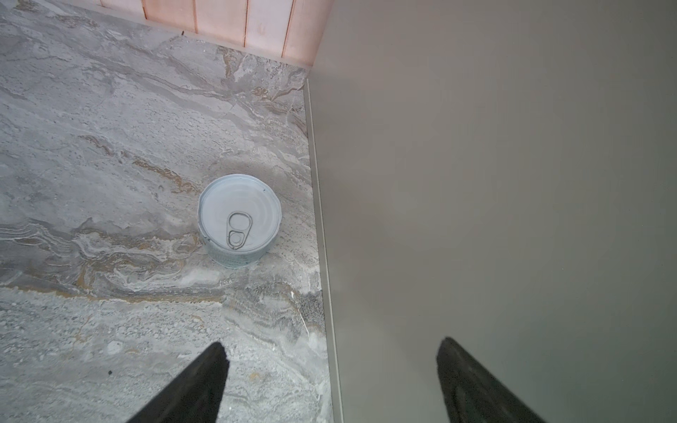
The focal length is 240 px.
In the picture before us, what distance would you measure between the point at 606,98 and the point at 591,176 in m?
0.025

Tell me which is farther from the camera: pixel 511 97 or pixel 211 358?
pixel 511 97

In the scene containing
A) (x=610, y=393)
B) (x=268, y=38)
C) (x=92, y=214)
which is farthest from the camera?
(x=268, y=38)

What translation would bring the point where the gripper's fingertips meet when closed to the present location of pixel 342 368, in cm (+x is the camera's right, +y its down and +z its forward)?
(1.2, 9.3, 14.8)

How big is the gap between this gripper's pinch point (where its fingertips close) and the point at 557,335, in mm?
88

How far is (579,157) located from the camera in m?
0.086

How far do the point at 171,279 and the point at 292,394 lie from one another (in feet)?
0.530

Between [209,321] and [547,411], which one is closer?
[547,411]

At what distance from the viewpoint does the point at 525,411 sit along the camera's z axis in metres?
0.061

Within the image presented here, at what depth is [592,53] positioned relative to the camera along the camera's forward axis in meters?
0.083

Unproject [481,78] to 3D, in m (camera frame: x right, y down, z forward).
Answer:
(0.076, -0.066, 0.120)

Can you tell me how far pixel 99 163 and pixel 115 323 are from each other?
154 millimetres

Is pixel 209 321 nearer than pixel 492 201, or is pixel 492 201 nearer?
pixel 492 201

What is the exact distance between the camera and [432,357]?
5.76 inches

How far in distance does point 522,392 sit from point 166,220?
0.305 metres

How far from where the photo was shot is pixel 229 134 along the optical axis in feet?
1.031

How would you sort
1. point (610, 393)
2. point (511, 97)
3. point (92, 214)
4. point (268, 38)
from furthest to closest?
point (268, 38), point (92, 214), point (511, 97), point (610, 393)

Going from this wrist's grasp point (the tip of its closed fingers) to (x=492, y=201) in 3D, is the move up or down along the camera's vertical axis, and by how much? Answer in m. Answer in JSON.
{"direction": "up", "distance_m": 0.058}

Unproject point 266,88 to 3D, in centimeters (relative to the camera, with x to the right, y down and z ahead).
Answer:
(-10.1, -18.6, 36.4)

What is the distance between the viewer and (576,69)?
8.7 centimetres

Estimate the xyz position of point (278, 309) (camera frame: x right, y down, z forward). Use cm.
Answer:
(-5.9, 9.4, 26.2)

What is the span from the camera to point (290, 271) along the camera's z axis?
0.923 feet

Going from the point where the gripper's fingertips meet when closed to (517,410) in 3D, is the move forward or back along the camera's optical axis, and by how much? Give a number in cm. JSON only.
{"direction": "back", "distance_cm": 3.4}

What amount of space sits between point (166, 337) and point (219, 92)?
290 millimetres

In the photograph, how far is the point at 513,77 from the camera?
107 millimetres

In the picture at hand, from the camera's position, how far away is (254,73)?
1.204 ft
